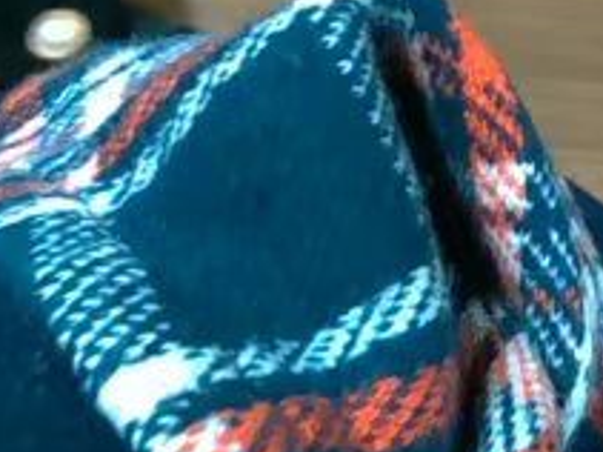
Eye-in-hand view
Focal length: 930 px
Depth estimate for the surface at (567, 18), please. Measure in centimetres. about 46.0 centimetres
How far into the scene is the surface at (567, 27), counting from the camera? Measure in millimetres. about 458 millimetres
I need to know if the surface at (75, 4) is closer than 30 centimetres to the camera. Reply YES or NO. NO
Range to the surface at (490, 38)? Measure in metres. about 0.458 metres
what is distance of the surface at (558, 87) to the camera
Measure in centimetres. about 44.5 centimetres
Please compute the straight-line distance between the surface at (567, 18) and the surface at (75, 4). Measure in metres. about 0.238 metres
